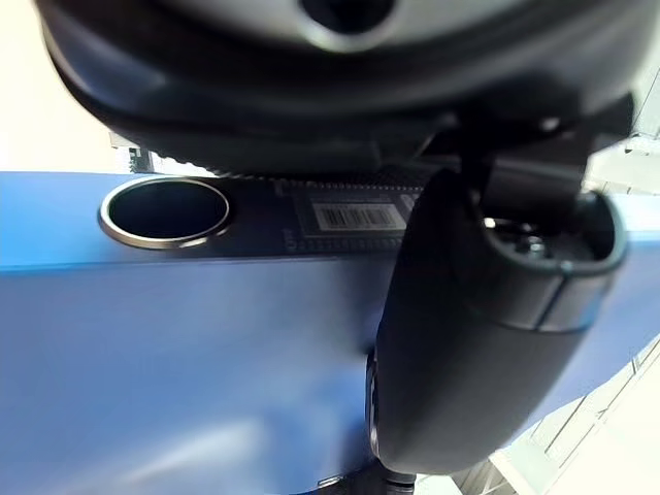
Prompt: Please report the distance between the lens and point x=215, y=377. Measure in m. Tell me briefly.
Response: From the lens, point x=215, y=377 is about 0.091 m away.

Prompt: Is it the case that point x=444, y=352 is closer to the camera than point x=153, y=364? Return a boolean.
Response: True

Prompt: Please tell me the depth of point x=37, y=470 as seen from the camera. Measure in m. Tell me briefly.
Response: In camera coordinates, point x=37, y=470 has a depth of 0.099 m.

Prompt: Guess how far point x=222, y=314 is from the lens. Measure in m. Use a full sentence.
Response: In this image, the depth of point x=222, y=314 is roughly 0.077 m.

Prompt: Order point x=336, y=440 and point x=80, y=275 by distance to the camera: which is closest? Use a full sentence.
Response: Looking at point x=336, y=440 and point x=80, y=275, what sits nearer the lens is point x=80, y=275.

